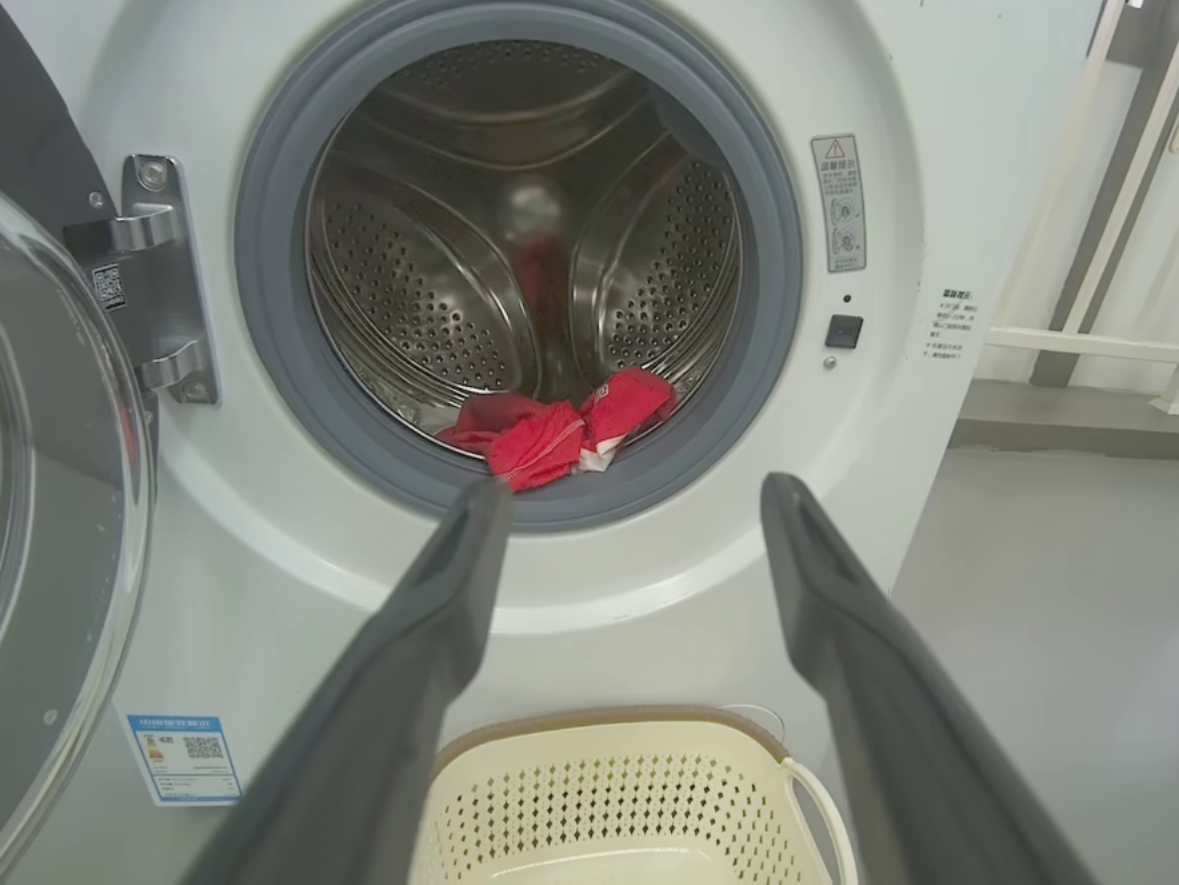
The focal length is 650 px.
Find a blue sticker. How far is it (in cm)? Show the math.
Location: (180, 740)
Edges: (140, 759), (231, 759)
Span in pixels = 231 − 140 = 91 px
Physical span ≈ 7.0 cm
Depth = focal length × physical span / span in pixels = 650 × 7.0 / 91 = 50.0 cm
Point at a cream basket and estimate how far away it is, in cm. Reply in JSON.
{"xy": [618, 796], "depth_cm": 54.8}
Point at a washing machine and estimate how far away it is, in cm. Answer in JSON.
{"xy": [304, 179], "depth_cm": 34.3}
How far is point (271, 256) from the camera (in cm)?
35.6
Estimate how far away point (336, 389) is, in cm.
41.2
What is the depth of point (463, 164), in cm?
68.9
